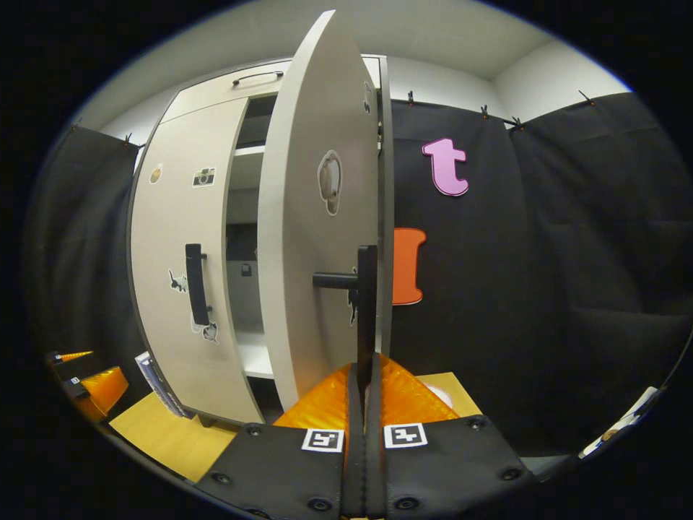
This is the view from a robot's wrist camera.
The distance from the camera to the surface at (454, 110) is 39.4 cm.
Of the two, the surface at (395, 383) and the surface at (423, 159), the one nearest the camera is the surface at (395, 383).
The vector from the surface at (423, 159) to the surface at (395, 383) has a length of 44.3 cm.
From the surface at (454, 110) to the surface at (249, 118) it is 45.5 cm.
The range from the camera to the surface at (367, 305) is 10.5 cm.
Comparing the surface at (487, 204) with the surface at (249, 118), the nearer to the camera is the surface at (249, 118).
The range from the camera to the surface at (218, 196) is 17.8 cm.
